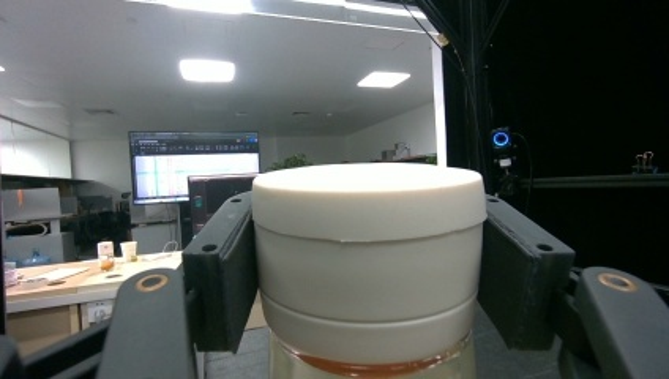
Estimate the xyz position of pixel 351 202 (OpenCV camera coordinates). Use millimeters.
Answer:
(3, 2, 66)

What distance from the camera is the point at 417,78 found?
4433 mm

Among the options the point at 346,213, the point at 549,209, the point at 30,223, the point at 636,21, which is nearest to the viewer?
the point at 346,213

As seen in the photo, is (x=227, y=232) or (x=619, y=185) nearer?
(x=227, y=232)

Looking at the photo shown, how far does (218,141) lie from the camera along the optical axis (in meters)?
4.21

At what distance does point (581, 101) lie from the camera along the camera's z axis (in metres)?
1.07

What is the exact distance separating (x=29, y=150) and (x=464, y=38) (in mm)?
5419

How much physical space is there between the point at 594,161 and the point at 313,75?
3.42 meters

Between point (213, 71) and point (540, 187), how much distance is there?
3451 millimetres

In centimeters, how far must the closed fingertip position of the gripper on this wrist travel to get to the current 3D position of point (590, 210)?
122.9

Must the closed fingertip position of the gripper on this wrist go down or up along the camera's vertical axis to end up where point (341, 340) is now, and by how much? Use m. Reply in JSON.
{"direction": "down", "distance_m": 0.024}

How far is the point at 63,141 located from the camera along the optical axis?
5.11 m

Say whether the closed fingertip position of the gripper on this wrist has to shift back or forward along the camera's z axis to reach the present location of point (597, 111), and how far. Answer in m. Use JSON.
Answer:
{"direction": "forward", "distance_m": 0.915}

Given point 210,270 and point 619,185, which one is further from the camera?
point 619,185

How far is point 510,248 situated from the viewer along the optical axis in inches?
3.02

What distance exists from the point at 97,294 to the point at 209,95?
3609 millimetres

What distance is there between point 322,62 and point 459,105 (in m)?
2.70

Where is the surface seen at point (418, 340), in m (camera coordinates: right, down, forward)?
(0.018, 0.031, 0.072)

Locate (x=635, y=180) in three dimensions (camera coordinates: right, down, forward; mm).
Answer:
(826, -27, 933)

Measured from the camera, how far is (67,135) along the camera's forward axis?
500.1 cm

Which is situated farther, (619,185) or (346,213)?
(619,185)

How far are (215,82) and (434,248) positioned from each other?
4.42m

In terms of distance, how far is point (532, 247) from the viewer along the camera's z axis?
7.2 centimetres

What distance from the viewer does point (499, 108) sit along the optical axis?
1.31m

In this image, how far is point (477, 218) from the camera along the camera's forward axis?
0.07 m

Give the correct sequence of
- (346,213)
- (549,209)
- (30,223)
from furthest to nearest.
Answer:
(30,223)
(549,209)
(346,213)

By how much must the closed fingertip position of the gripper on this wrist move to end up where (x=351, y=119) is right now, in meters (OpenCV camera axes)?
(0.284, -1.232, 5.782)
